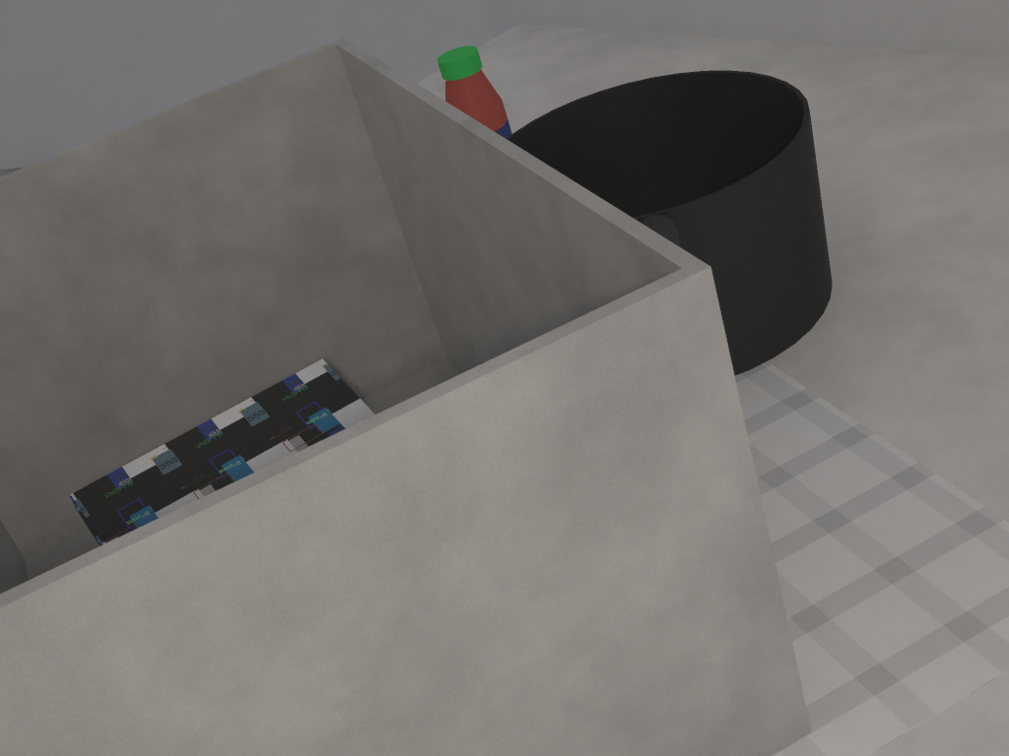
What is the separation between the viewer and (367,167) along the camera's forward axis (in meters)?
0.78

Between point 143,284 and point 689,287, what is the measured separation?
0.43 metres

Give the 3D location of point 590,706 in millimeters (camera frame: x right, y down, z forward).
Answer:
(31, 119, 477)

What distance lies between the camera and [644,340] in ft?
1.38

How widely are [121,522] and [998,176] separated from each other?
59.2cm

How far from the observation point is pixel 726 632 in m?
0.49

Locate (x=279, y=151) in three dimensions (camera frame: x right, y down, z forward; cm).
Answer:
(-12.9, -13.0, 75.6)

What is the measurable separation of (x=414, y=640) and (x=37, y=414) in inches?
16.24

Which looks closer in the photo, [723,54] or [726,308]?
[726,308]

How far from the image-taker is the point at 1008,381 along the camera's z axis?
68.7 cm

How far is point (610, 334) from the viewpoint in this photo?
0.41 m

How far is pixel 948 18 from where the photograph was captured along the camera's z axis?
1.03 meters

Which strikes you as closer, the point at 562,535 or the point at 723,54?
the point at 562,535

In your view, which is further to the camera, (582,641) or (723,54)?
(723,54)

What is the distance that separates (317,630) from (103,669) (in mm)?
65

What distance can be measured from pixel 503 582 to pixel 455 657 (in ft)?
0.10

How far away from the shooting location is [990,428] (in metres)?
0.66

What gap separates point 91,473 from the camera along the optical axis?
790 millimetres

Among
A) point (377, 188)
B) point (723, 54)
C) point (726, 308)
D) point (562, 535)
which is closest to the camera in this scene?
point (562, 535)

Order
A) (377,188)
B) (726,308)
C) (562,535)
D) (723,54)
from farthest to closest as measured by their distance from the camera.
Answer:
(723,54), (377,188), (726,308), (562,535)

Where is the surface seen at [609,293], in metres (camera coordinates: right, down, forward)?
(0.040, -0.032, 0.501)

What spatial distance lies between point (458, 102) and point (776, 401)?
35.0 cm

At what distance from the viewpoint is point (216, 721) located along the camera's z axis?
16.30 inches
